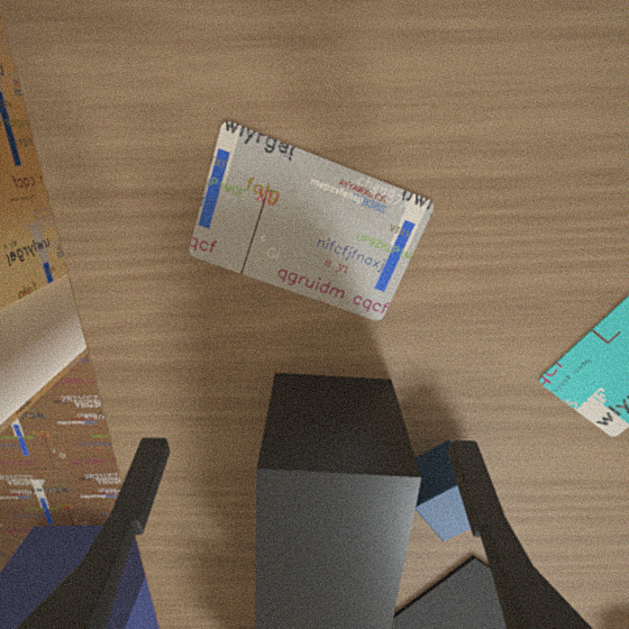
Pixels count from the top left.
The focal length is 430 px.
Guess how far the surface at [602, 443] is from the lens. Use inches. That's 8.2 inches.
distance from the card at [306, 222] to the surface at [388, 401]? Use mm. roughly 81 millimetres
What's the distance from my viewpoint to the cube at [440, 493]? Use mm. Roughly 187 millimetres.
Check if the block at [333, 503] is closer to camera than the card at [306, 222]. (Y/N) Y.
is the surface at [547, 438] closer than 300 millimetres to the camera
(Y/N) Y.
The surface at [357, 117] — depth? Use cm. 15.5 centimetres, roughly.
